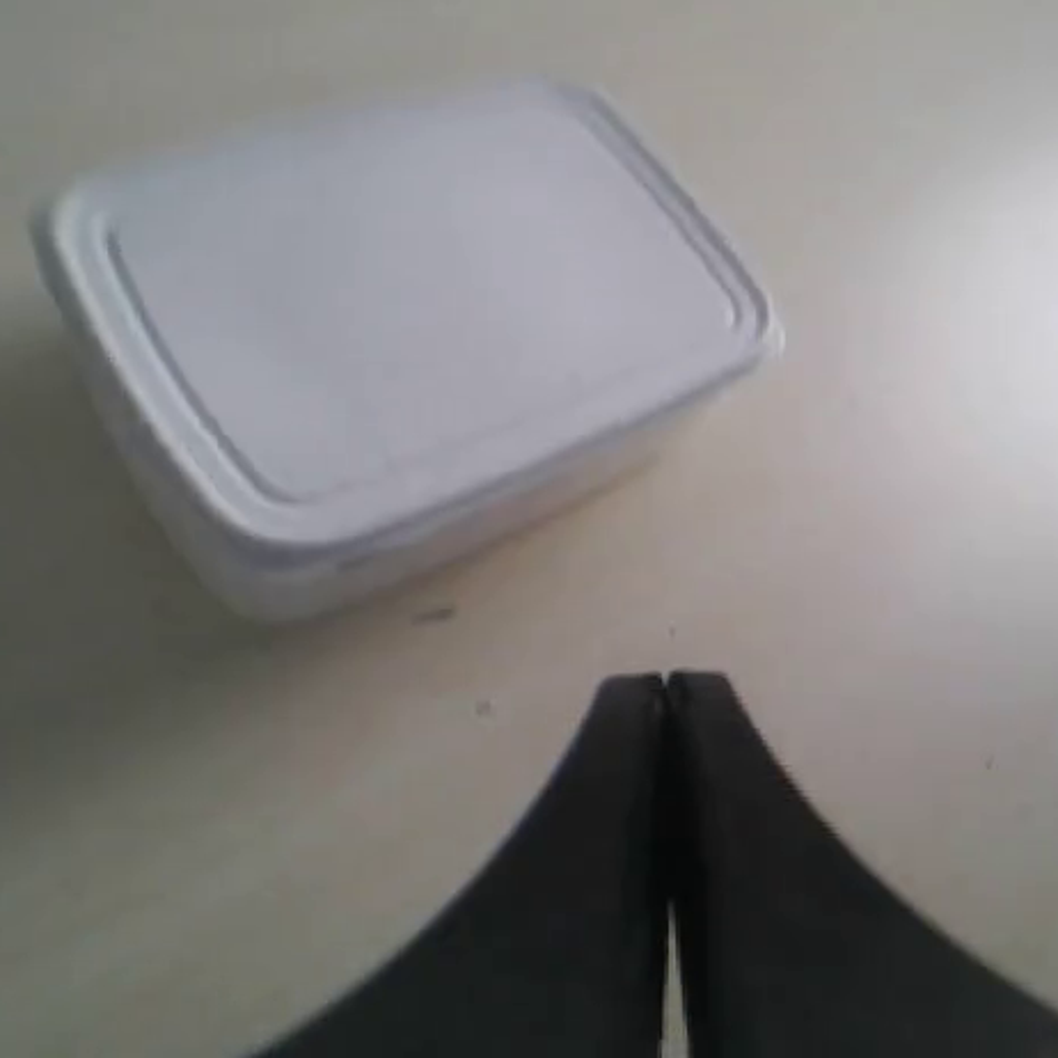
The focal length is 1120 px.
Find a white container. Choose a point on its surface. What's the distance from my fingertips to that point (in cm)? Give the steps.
Where the fingertips would meet: at (668, 758), depth ~ 12.0 cm
White container: at (397, 326), depth ~ 30.7 cm
Forward = object depth - fingertip depth = 30.7 - 12.0 = 18.7 cm
Right of the fingertips ~ -7.1 cm
Down from the fingertips ~ -6.8 cm
Total distance = sqrt(forward**2 + right**2 + down**2) = sqrt(18.7**2 + (-7.1)**2 + (-6.8)**2) = 21.1 cm
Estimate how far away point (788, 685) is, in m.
0.357
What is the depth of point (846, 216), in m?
0.483
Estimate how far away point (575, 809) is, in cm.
8.8
